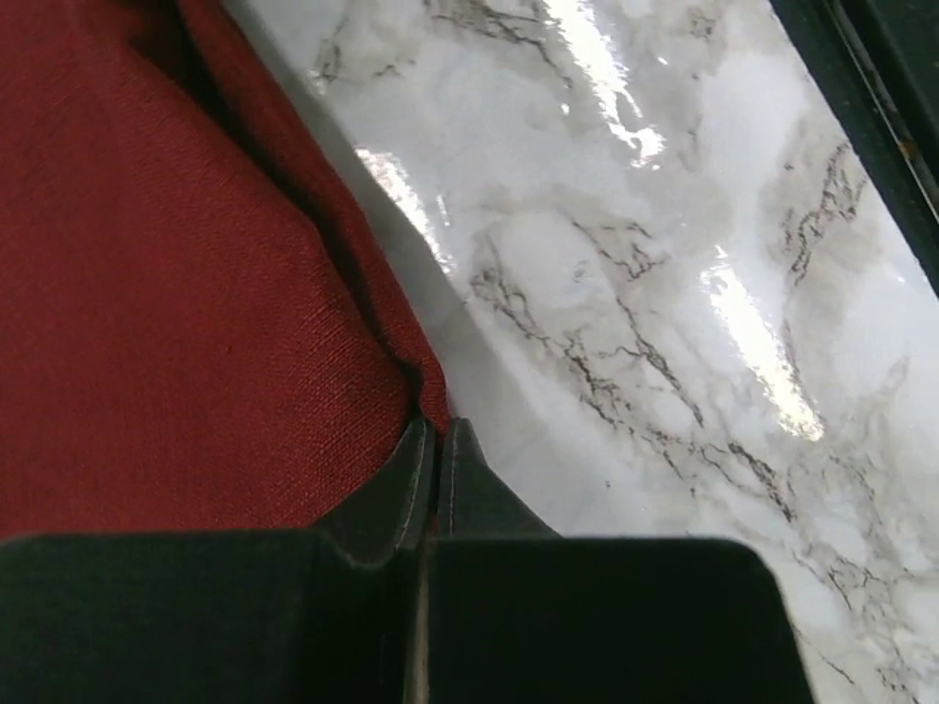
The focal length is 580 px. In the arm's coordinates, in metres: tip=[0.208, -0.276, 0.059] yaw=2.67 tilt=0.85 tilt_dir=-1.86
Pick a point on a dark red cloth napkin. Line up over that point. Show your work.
Dark red cloth napkin: pixel (216, 360)
Going straight down, the gripper lands at: (480, 409)
Offset right in the picture ≈ -0.085 m
Offset up in the picture ≈ 0.016 m
Picture right, in the arm's axes = (cos(yaw), sin(yaw)) = (cos(2.67), sin(2.67)) = (-0.891, 0.454)
Picture up, in the arm's axes = (-sin(yaw), cos(yaw)) = (-0.454, -0.891)
Move = offset right × picture right + offset up × picture up = -0.085 × (-0.891, 0.454) + 0.016 × (-0.454, -0.891) = (0.068, -0.053) m
Target = tip + move = (0.208, -0.276) + (0.068, -0.053) = (0.276, -0.329) m
Length of the move = √(0.068² + (-0.053)²) = 0.086 m
Lined up before moving (within 0.02 m)? 0.086 ≥ 0.02, so no
